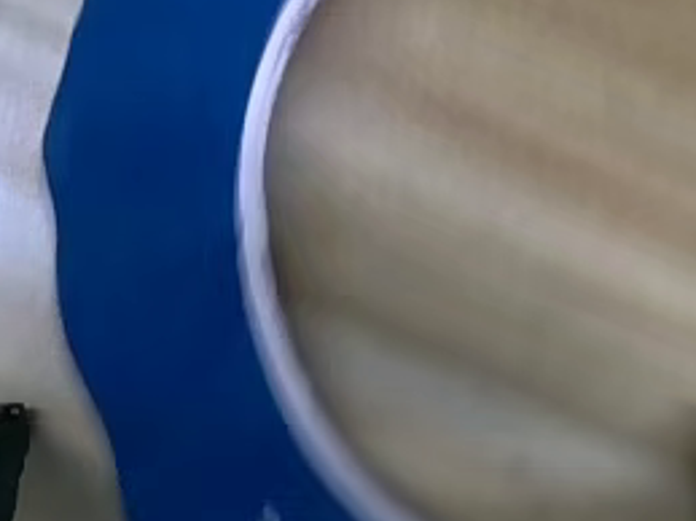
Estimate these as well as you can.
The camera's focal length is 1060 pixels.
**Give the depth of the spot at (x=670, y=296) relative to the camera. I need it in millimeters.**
120 mm

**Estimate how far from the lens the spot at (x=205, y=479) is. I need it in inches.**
3.9 in

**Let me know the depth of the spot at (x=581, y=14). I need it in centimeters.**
11.9 cm

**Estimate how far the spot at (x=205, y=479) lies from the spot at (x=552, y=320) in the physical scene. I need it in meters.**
0.042 m

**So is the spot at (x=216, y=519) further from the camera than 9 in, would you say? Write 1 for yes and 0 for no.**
0

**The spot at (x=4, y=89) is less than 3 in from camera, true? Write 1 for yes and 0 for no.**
0

